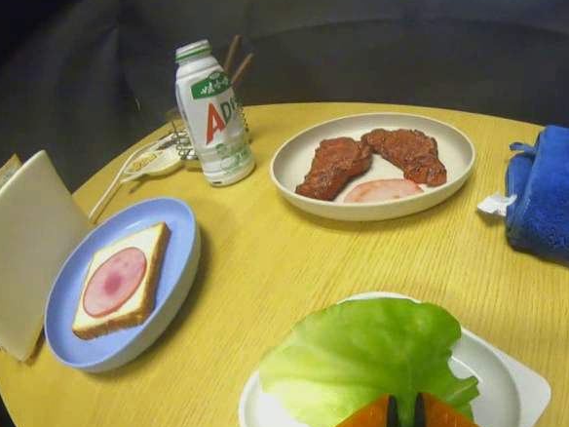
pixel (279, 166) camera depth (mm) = 380
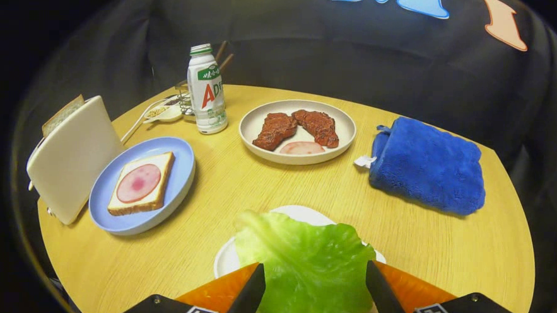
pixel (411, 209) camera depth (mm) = 227
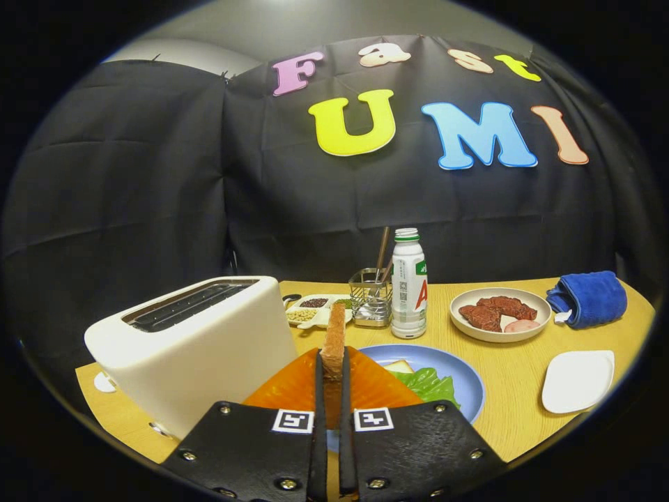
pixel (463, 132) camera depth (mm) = 556
